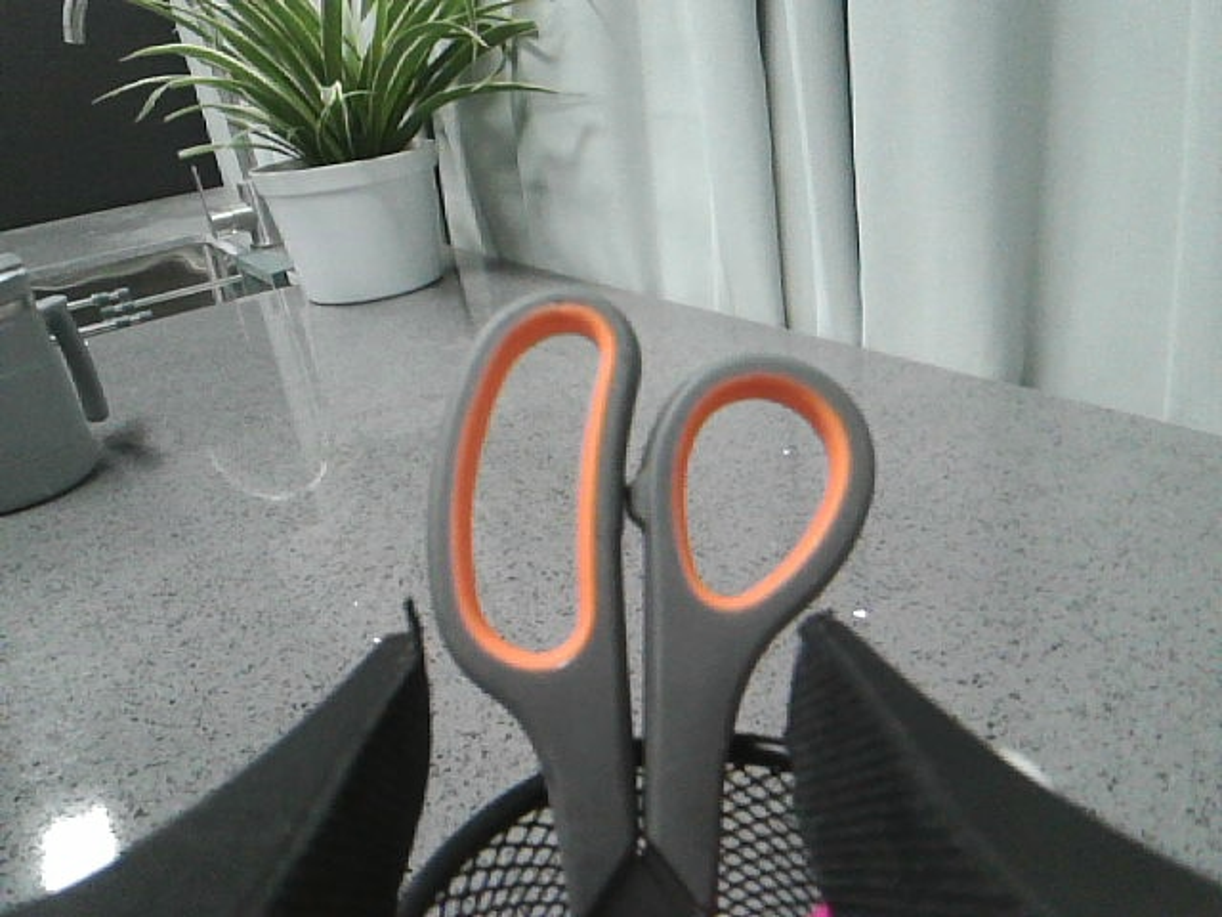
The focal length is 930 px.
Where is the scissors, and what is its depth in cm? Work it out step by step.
Position in the image: (707, 635)
Opposite edges: (428, 539), (753, 664)
Apparent size = √((753 - 428)² + (664 - 539)²) = 348 px
Physical size ≈ 3.9 cm
Depth = focal length · physical size / apparent size = 930 · 3.9 / 348 = 10.4 cm
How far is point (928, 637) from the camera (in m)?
0.332
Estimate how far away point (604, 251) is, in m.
0.866
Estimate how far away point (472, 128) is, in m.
0.976
